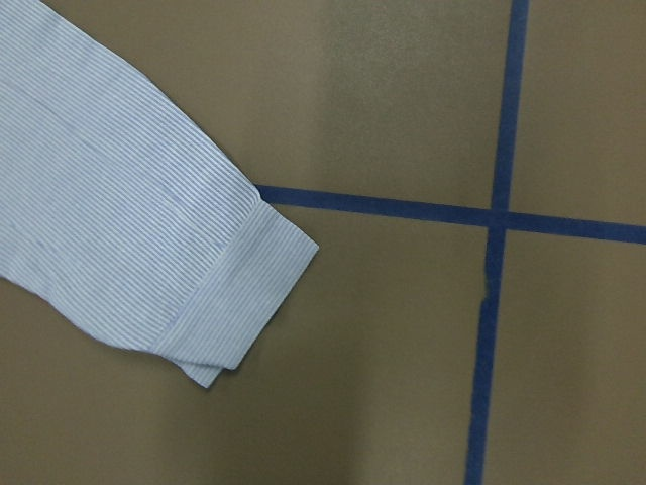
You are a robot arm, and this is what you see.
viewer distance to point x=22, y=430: 10.8 inches
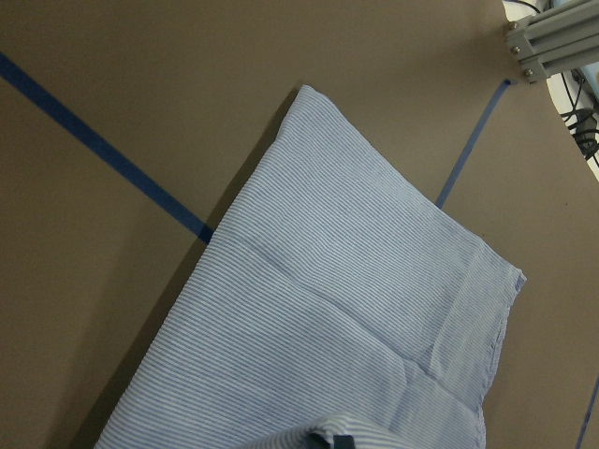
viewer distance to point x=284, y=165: 12.7 inches
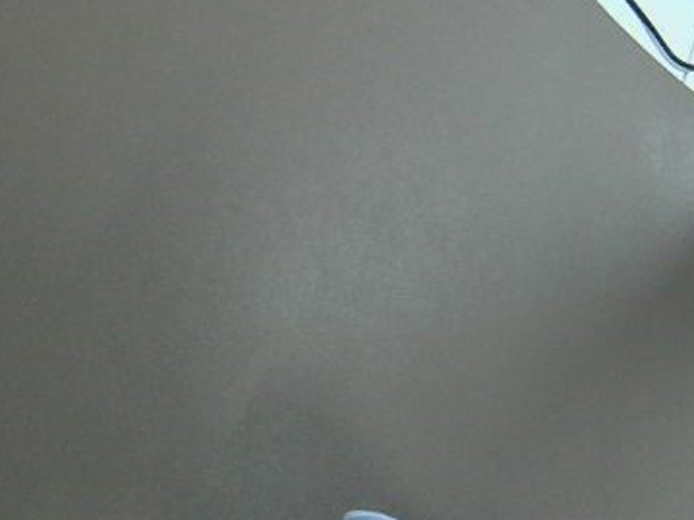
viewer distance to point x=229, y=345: 8.3 inches
